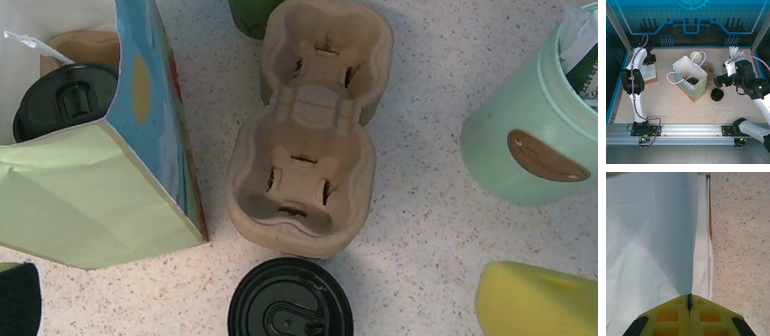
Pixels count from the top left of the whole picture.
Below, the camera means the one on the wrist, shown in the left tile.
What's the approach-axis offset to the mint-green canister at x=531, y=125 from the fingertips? It's 217mm.
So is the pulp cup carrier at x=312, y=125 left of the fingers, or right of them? From what I can see, right.
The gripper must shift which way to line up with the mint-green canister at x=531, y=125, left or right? My answer: right.
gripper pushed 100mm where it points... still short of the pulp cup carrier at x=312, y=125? Yes
